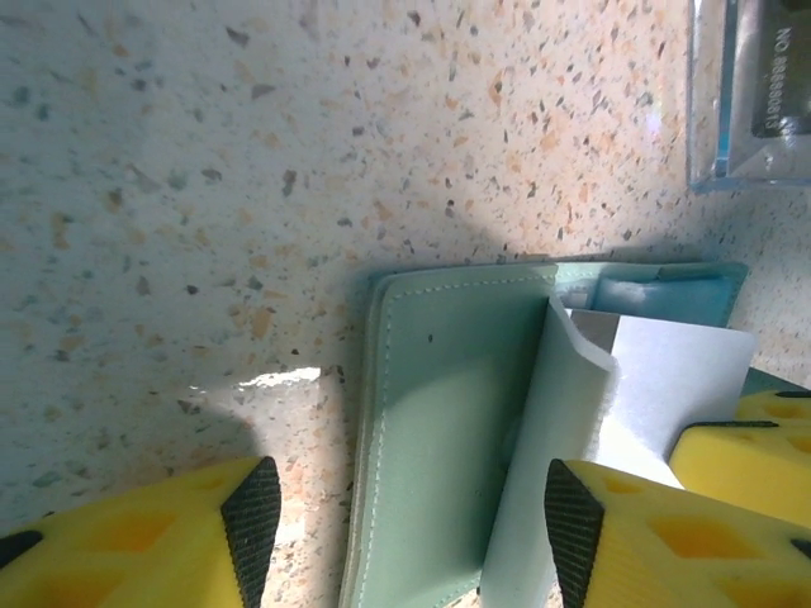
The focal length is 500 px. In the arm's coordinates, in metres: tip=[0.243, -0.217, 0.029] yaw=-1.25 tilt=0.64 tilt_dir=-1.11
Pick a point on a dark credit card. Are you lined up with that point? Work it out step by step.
Dark credit card: pixel (783, 66)
Going straight down, the gripper lands at: (364, 437)
Gap right in the picture ≈ 0.136 m
Gap up in the picture ≈ 0.077 m
Picture right, in the arm's axes = (cos(yaw), sin(yaw)) = (cos(-1.25), sin(-1.25)) = (0.315, -0.949)
Picture up, in the arm's axes = (-sin(yaw), cos(yaw)) = (0.949, 0.315)
Move = gap right × picture right + gap up × picture up = 0.136 × (0.315, -0.949) + 0.077 × (0.949, 0.315) = (0.116, -0.105) m
New position = tip + move = (0.243, -0.217) + (0.116, -0.105) = (0.359, -0.322) m
Distance to move = √(0.116² + (-0.105)²) = 0.156 m
Lined up (within 0.02 m)? 0.156 ≥ 0.02, so no
